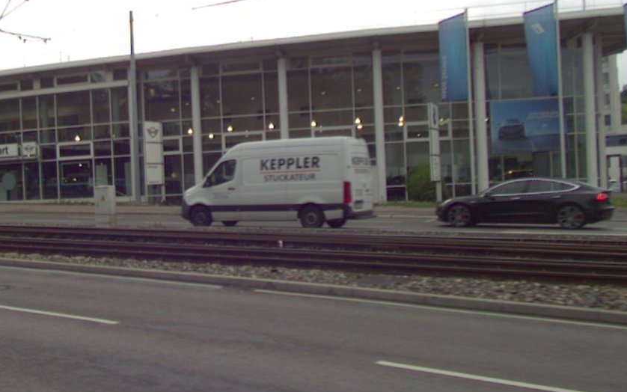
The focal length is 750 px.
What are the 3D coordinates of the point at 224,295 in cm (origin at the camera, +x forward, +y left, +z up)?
(1031, 125, -134)

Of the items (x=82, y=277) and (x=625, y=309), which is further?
(x=82, y=277)

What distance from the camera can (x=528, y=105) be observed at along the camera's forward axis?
4173 centimetres

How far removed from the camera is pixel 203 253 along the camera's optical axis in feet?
49.0

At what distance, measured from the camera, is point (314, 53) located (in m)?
43.5

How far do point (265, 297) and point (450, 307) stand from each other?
232 cm

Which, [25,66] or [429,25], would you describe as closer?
[429,25]

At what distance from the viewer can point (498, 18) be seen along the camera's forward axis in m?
40.0

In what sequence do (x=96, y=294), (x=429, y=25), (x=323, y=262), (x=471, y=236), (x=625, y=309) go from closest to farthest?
(x=625, y=309) < (x=96, y=294) < (x=323, y=262) < (x=471, y=236) < (x=429, y=25)

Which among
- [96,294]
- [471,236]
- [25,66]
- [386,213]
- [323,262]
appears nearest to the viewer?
[96,294]

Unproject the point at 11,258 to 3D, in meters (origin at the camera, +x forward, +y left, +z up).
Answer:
(13.98, 5.94, -1.22)

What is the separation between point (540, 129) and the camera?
41.8m

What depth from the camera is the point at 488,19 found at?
40009mm

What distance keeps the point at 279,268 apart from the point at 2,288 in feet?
15.4

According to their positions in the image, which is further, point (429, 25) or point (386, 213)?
point (429, 25)

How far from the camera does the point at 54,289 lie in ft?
34.6

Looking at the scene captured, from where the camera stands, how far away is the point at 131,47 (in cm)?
4081

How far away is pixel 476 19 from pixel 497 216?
19988 millimetres

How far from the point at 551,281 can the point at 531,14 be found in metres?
24.9

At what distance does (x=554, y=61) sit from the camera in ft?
109

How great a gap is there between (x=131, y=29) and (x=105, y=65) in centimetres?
340

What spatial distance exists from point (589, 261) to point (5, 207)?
115 ft

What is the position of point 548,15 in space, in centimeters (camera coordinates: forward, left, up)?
(3330, -948, 731)
